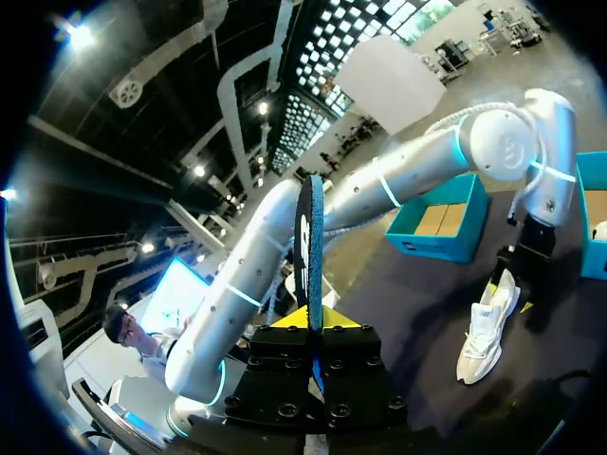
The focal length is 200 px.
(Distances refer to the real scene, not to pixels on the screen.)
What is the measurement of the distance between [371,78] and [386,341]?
20.042 feet

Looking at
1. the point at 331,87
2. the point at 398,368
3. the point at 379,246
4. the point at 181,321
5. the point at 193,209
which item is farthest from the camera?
the point at 193,209

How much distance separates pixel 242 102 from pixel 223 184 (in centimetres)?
326.5

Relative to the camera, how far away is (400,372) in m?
0.456

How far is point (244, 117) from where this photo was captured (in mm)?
5856

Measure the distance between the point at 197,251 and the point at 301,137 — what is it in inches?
240.10

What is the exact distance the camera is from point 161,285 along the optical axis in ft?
5.144

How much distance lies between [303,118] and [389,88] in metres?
3.764

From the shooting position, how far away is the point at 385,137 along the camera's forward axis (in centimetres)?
583.8

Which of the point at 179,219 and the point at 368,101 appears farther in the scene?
the point at 179,219

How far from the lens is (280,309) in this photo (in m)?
3.528

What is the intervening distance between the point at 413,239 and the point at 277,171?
7.739 m

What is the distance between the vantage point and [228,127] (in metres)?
5.502

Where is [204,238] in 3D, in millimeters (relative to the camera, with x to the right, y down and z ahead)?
(-3846, 180, 6065)

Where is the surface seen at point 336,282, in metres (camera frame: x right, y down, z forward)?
(0.283, 0.729, 2.853)

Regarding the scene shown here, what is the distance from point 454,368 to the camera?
330 millimetres

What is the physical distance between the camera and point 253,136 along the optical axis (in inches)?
283.85

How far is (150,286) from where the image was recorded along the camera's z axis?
17.941ft

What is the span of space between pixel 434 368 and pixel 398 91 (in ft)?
19.747

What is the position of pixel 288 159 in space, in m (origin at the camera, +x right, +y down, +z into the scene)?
(-1.142, -2.987, 7.689)

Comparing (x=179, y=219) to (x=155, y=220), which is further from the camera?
(x=179, y=219)

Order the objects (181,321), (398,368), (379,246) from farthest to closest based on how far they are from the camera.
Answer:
(181,321) → (379,246) → (398,368)

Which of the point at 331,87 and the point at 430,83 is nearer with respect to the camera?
the point at 430,83
